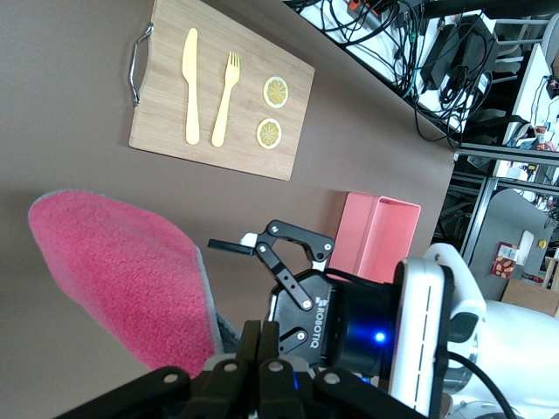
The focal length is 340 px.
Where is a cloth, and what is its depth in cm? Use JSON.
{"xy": [122, 279], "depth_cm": 20.3}
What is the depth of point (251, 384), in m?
0.124
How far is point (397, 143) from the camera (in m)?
1.078
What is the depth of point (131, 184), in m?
0.540
